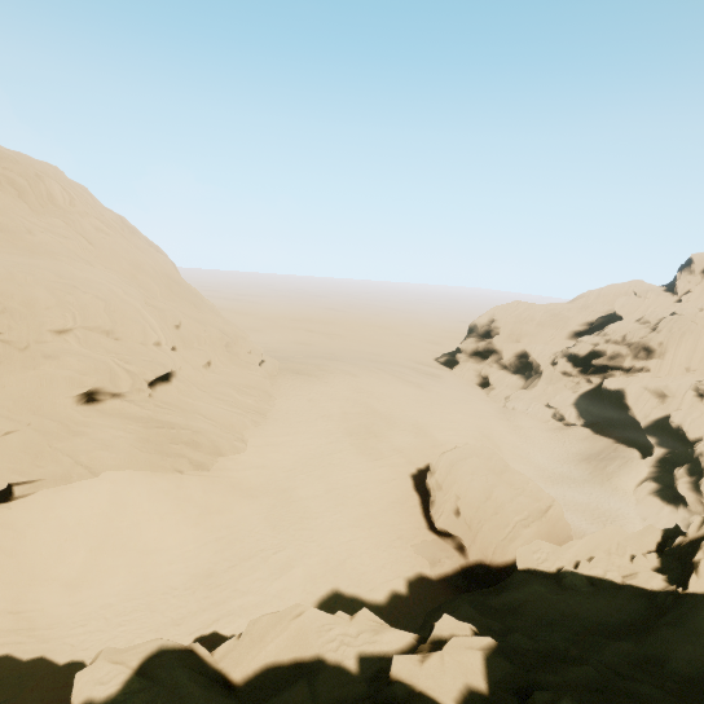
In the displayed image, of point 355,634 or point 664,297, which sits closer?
point 355,634

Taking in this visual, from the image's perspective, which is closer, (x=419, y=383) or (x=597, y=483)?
(x=597, y=483)

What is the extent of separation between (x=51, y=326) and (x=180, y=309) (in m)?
12.7

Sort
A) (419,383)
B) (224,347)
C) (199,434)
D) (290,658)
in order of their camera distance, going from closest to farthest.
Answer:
(290,658) < (199,434) < (224,347) < (419,383)

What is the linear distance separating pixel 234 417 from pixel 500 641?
25063 mm

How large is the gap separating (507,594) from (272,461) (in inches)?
760

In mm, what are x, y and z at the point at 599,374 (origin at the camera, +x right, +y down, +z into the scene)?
(34662, 3424, 59752)

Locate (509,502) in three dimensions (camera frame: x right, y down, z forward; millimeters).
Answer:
(10256, 9994, 27311)

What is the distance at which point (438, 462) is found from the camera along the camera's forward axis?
3034cm

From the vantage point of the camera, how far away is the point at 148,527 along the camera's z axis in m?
21.8

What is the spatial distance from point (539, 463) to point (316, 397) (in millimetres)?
24376

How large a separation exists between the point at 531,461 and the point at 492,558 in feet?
70.6

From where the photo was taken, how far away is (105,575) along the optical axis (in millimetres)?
19359

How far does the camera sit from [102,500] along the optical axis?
2107 centimetres

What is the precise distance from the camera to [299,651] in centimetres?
735

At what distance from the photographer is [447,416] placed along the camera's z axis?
4720 centimetres

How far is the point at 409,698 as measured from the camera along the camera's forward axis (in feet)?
18.0

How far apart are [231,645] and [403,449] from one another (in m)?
29.3

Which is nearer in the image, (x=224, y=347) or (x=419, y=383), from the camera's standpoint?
(x=224, y=347)

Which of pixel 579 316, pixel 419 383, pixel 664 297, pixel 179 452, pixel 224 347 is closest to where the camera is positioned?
pixel 179 452

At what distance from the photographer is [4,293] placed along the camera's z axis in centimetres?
2058

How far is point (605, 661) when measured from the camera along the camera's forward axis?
919 cm

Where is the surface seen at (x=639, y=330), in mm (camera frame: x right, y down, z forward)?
(38384, -2619, 57398)
